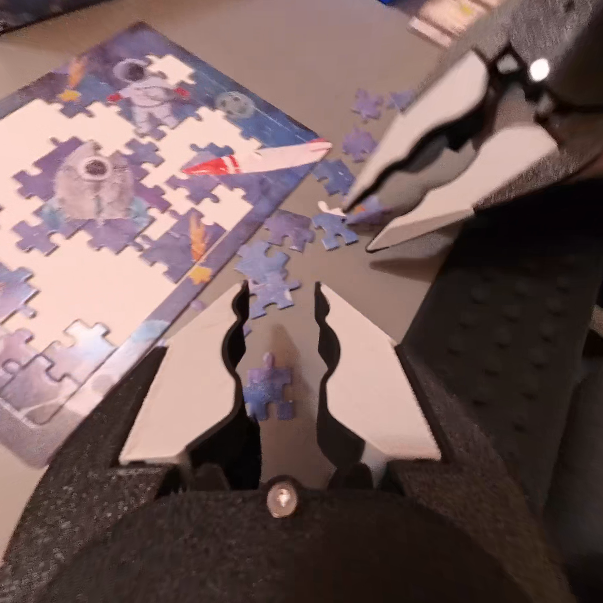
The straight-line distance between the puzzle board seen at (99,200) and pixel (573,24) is 27.2 cm.
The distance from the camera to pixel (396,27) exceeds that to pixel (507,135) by 18.2 cm.
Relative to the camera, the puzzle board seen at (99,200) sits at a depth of 19.7 cm.
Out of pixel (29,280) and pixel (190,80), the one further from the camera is pixel (190,80).
